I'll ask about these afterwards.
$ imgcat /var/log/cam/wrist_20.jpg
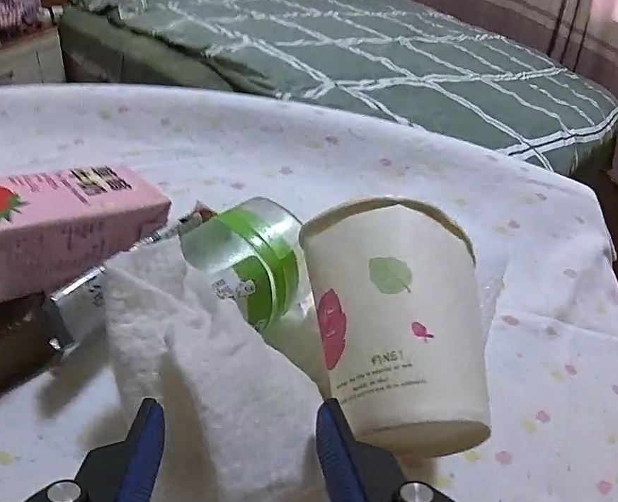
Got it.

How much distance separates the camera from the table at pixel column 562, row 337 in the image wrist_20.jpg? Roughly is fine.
23 centimetres
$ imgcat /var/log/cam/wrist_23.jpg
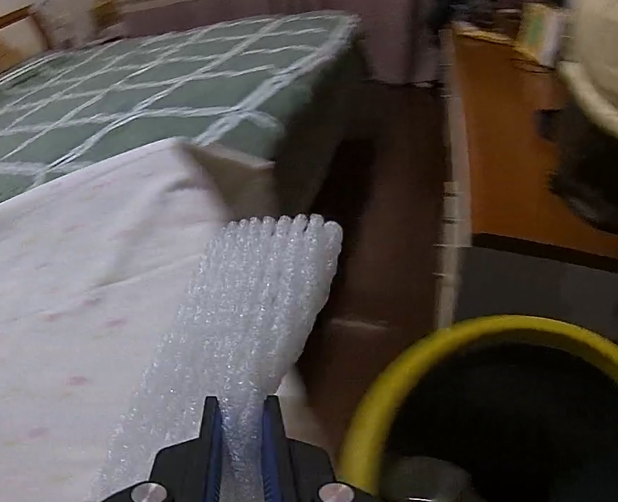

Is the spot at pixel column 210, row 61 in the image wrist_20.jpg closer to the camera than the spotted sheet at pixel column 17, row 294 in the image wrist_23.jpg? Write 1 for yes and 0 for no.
0
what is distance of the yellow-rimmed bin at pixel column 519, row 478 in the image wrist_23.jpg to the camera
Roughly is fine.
30 centimetres
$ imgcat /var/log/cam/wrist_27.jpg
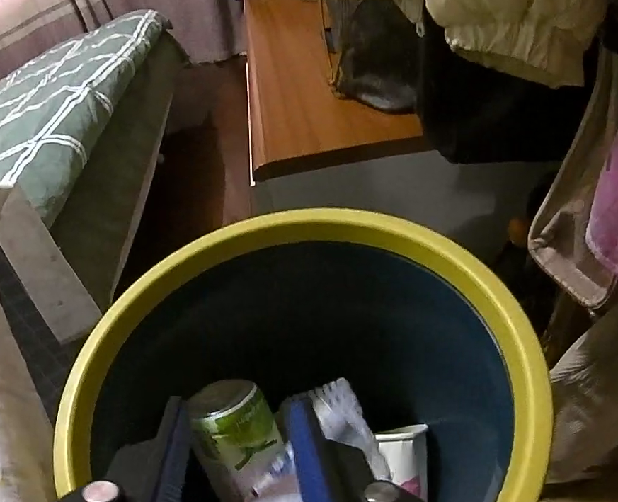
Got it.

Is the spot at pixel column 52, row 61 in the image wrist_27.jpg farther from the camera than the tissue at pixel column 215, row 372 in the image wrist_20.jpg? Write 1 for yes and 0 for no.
1
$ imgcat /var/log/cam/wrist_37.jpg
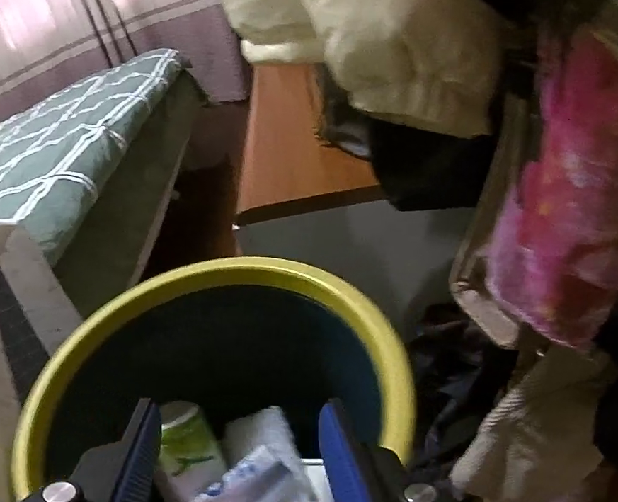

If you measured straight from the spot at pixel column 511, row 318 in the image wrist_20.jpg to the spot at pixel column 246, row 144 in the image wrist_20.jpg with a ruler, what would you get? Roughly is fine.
22 centimetres
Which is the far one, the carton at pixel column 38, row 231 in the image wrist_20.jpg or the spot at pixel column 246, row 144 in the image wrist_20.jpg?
the spot at pixel column 246, row 144 in the image wrist_20.jpg
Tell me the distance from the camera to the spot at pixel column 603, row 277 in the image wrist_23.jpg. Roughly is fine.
52 centimetres
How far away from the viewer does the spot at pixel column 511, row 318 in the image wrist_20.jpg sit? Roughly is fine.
24 centimetres
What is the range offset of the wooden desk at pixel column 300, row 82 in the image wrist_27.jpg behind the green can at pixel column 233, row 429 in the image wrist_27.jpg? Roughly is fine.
47 centimetres
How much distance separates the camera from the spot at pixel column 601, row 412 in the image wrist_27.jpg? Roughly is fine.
31 centimetres
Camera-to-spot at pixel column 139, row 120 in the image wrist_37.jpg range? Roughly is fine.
130 centimetres
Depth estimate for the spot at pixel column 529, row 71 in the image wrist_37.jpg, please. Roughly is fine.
20 centimetres
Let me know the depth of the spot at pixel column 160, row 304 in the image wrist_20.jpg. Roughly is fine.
14 centimetres
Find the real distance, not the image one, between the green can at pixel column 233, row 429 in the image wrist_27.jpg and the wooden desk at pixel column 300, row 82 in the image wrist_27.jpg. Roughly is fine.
62 centimetres
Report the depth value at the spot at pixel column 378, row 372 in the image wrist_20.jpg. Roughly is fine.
13 centimetres
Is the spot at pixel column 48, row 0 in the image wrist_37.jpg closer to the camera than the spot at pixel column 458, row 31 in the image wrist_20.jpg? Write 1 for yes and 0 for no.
0
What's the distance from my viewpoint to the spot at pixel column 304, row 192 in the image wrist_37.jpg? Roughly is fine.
60 centimetres
